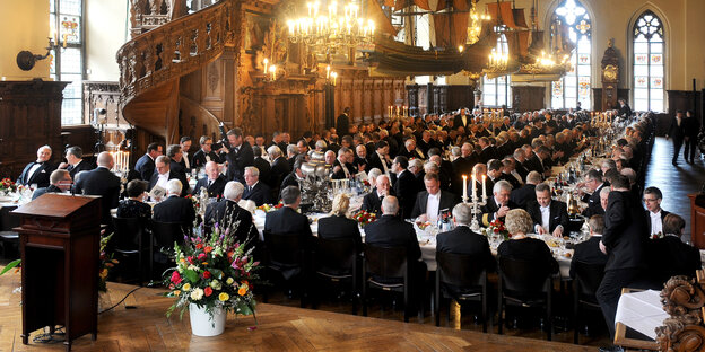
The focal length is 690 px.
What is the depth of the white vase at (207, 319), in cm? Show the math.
Edges: (189, 320), (226, 320)
Actual size ≈ 30.0 cm
Size in the image = 226 − 189 = 37 px
Depth = focal length × actual size ÷ size in the image = 690 × 30.0 ÷ 37 = 559.5 cm
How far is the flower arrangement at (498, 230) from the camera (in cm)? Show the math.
Edges: (485, 231), (508, 231)
Actual size ≈ 23.1 cm
Size in the image = 508 − 485 = 23 px
Depth = focal length × actual size ÷ size in the image = 690 × 23.1 ÷ 23 = 693.0 cm
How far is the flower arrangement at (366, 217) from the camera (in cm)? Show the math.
Edges: (357, 222), (376, 213)
Actual size ≈ 24.2 cm
Size in the image = √((376 − 357)² + (222 − 213)²) = 21 px
Depth = focal length × actual size ÷ size in the image = 690 × 24.2 ÷ 21 = 795.1 cm
